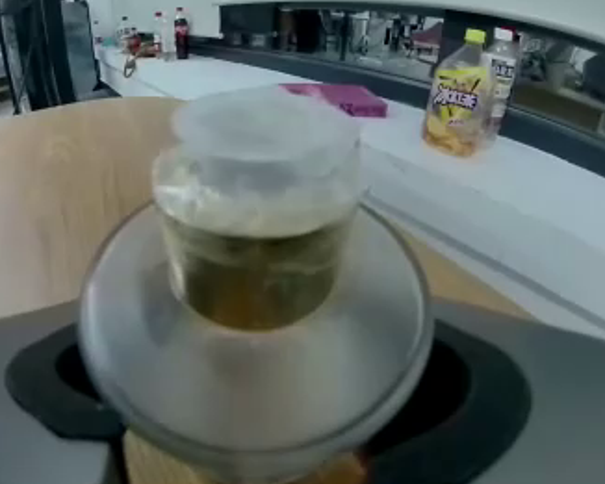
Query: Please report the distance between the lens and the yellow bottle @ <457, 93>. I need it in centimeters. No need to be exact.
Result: It's about 38 centimeters away.
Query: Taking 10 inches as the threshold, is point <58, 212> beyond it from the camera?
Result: no
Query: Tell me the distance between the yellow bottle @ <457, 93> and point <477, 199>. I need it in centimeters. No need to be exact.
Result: The distance is about 16 centimeters.
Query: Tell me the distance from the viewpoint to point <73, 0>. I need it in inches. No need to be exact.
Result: Roughly 50 inches.
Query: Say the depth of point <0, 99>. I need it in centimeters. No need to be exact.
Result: It's 147 centimeters away.
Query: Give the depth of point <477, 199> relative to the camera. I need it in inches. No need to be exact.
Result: Close to 15 inches.
